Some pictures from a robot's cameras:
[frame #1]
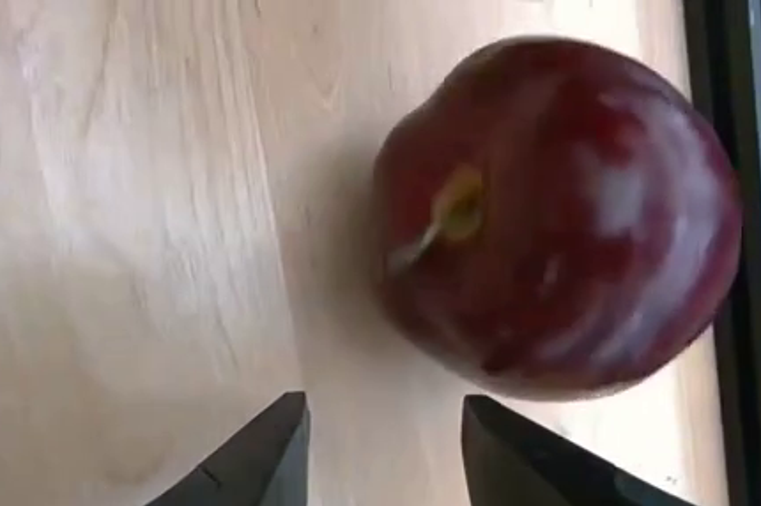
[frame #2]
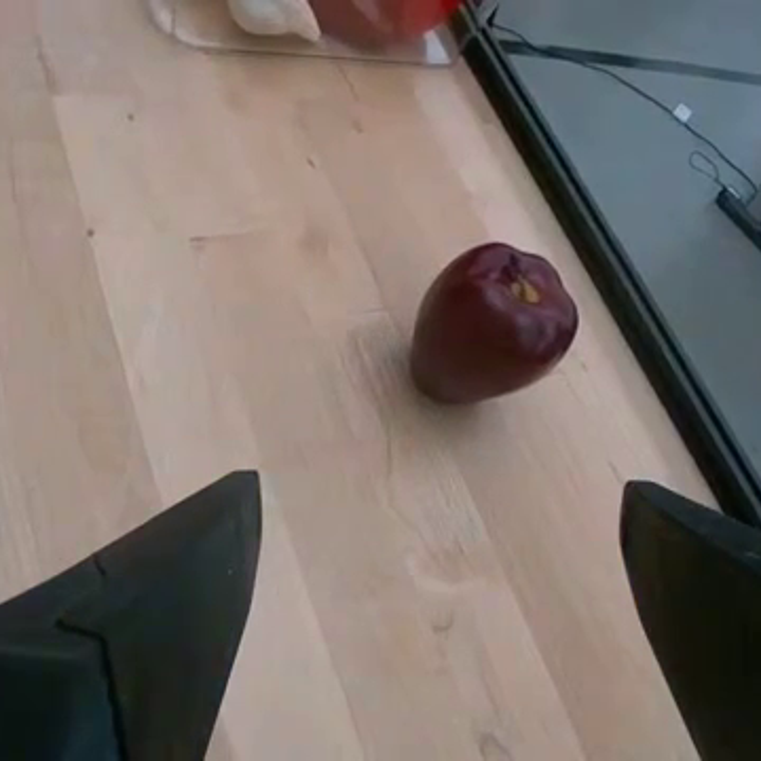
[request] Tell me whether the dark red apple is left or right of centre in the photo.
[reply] right
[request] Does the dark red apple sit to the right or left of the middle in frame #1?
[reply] right
